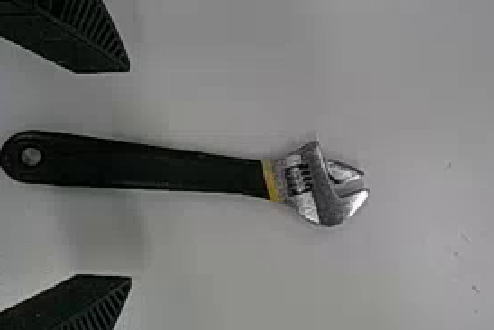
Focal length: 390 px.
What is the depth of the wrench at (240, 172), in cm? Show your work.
Real span ≈ 18.8 cm
Opposite edges: (9, 139), (366, 190)
Span in the image = √((366 − 9)² + (190 − 139)²) = 361 px
Depth = focal length × real span / span in the image = 390 × 18.8 / 361 = 20.3 cm
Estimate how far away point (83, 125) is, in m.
0.196
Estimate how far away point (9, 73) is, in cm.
18.6
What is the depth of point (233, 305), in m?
0.218
